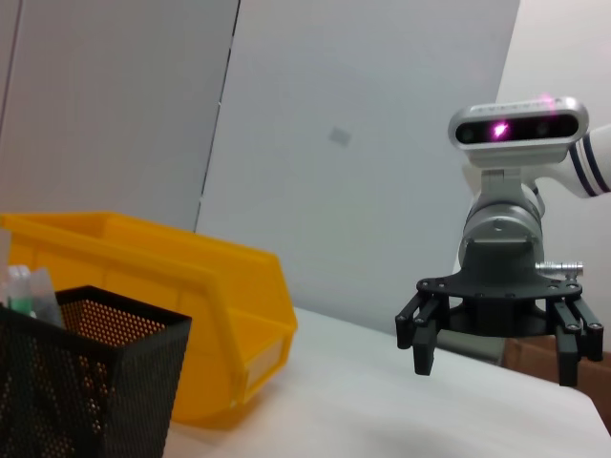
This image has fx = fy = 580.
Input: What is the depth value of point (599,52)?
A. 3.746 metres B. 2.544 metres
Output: B
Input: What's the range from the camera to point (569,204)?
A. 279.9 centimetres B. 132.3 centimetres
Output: A
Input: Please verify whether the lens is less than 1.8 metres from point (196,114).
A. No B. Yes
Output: B
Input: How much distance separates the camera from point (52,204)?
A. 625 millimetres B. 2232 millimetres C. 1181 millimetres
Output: A
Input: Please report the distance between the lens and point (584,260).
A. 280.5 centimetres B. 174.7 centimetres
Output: A
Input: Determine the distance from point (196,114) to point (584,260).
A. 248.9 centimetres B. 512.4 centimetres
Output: A
